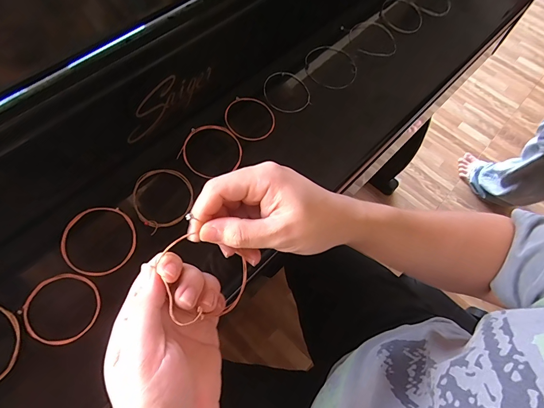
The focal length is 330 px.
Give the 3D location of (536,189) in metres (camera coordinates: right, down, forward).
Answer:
(0.806, -0.045, 1.004)

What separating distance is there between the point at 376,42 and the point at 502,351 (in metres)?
0.422

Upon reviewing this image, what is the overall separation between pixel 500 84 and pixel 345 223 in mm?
1584

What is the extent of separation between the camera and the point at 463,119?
52.68 inches

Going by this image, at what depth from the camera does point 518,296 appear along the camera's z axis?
31.0 centimetres

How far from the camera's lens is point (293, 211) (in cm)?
23.1

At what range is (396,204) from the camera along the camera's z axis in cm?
121.7

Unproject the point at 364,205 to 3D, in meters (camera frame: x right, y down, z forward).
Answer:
(0.076, 0.001, 0.271)

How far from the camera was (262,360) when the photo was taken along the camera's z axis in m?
1.002

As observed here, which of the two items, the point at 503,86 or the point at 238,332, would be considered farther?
the point at 503,86

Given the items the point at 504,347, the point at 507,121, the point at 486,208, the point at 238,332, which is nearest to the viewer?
the point at 504,347

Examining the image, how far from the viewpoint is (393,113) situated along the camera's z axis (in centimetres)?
46.7

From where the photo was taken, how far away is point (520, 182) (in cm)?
100.7

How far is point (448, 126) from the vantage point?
1.327m

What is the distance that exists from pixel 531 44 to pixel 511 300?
5.455ft

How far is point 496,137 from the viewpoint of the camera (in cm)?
132.2

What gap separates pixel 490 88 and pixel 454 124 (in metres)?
0.272

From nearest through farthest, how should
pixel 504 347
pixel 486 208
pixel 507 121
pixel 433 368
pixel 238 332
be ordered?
pixel 504 347, pixel 433 368, pixel 238 332, pixel 486 208, pixel 507 121

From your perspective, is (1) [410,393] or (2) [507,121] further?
(2) [507,121]

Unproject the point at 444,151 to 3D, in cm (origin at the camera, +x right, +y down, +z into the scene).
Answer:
(68.1, -20.9, 130.2)

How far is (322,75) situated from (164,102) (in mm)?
219

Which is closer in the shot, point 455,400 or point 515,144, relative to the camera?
point 455,400

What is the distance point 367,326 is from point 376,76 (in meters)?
0.395
